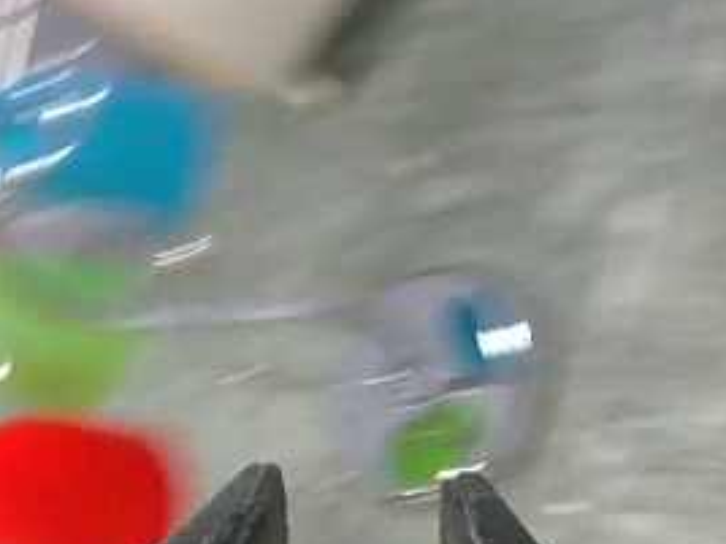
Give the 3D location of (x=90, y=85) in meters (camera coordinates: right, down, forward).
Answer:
(-0.133, -0.090, 0.534)

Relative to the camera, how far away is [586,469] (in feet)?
1.820

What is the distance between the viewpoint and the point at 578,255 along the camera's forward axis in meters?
0.601

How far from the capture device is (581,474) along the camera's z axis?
0.556 meters

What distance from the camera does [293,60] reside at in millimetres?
730

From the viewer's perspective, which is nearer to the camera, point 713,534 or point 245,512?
point 245,512

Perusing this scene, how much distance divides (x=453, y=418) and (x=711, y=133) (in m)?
0.209

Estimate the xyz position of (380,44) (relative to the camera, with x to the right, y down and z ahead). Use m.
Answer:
(0.013, -0.160, 0.771)

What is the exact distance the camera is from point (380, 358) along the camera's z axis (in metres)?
0.651

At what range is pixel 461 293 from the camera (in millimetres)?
643

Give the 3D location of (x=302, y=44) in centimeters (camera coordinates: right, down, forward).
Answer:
(-4.0, -14.9, 72.0)

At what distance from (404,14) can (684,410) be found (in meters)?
0.368

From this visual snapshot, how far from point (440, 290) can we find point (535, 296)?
7.0 cm

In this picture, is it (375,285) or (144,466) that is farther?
(375,285)

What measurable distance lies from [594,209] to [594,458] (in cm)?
14.3

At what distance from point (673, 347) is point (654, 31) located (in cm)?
19.1

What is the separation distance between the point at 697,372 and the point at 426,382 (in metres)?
0.158

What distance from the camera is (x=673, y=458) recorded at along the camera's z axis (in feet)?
1.720

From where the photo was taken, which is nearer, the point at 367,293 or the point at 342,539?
the point at 342,539

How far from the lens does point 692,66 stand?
591 millimetres

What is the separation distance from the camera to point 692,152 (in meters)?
0.574

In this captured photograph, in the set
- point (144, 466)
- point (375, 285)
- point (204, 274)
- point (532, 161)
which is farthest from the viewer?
point (204, 274)

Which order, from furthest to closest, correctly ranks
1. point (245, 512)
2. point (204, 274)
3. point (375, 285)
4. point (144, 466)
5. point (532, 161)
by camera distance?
point (204, 274)
point (375, 285)
point (532, 161)
point (144, 466)
point (245, 512)
